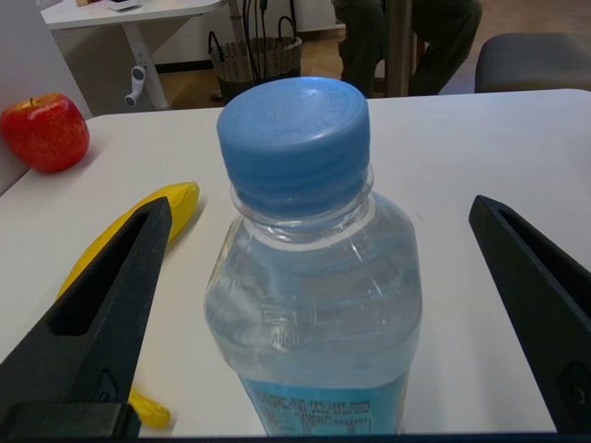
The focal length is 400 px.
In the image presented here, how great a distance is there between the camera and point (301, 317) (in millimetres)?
96

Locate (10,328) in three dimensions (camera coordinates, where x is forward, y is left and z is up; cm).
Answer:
(27.6, 20.1, -7.5)

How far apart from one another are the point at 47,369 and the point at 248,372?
0.053 m

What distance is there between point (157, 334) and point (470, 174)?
0.272 m

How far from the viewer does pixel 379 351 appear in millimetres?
98

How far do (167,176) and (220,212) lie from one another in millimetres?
91

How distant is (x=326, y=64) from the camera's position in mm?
2550

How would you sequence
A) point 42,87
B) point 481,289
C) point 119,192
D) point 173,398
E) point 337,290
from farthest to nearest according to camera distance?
point 42,87 → point 119,192 → point 481,289 → point 173,398 → point 337,290

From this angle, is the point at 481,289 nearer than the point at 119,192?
Yes

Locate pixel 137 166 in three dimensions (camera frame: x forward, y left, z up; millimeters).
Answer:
(416, 166, 58)

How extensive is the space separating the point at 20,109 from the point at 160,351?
31.2 centimetres

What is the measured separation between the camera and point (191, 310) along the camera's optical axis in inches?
10.41

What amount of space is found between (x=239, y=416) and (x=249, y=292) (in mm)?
138

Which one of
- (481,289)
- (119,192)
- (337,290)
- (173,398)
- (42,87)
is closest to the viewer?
(337,290)

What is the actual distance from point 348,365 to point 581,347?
4.9 cm

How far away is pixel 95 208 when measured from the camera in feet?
1.215

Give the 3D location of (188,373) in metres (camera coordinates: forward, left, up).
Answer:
(0.230, 0.063, -0.089)

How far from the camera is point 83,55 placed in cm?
134.2

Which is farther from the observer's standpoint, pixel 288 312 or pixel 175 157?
pixel 175 157

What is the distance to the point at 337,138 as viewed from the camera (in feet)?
0.252

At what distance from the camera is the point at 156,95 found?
129.0cm

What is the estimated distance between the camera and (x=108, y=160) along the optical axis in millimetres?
437

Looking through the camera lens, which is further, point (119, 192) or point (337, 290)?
point (119, 192)
